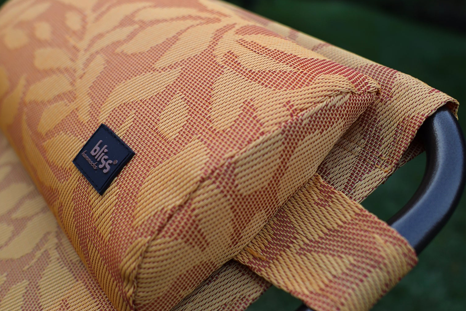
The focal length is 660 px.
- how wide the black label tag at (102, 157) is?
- 40 millimeters
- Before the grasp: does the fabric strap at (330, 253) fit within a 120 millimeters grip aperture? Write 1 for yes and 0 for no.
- 1
